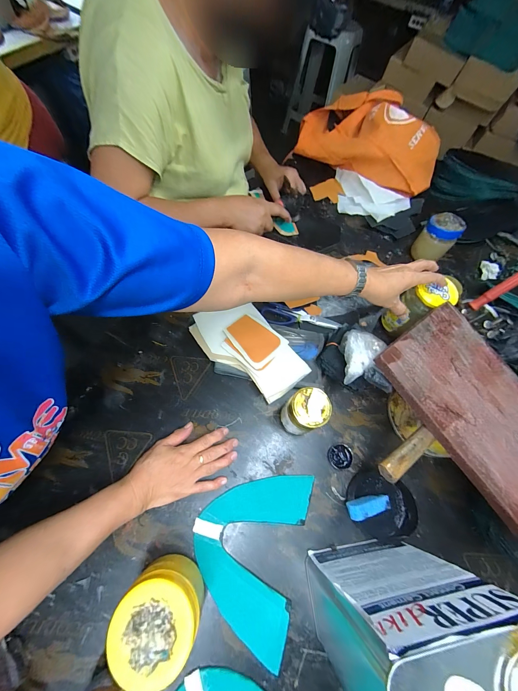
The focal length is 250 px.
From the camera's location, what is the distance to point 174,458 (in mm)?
387

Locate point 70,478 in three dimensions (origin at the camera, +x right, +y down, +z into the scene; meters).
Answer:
(-0.301, 0.213, 0.395)

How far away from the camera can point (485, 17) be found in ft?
2.642

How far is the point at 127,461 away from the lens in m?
0.414

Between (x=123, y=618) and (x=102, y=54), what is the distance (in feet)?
2.364

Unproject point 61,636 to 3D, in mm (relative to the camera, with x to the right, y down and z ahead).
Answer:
(-260, 383, 320)

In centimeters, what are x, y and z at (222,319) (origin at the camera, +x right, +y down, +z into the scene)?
(-7.2, -5.0, 50.4)

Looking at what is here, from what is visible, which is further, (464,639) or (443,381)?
(443,381)

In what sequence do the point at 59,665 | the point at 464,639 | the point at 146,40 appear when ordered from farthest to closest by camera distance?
the point at 146,40 → the point at 59,665 → the point at 464,639

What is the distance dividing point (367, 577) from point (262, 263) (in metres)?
0.381

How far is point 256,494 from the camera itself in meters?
0.408

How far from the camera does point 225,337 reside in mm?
485

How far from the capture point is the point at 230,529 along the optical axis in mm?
386

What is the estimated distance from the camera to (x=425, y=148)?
0.678m

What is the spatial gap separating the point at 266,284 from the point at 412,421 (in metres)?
0.337

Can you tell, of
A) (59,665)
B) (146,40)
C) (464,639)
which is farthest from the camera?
(146,40)

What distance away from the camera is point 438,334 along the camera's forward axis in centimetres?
38.8

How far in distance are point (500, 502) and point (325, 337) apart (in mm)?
340

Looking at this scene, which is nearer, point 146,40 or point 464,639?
point 464,639

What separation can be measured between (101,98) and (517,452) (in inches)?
31.01

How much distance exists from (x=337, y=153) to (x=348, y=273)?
550 mm

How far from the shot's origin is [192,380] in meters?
0.481

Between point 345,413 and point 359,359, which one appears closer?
point 359,359
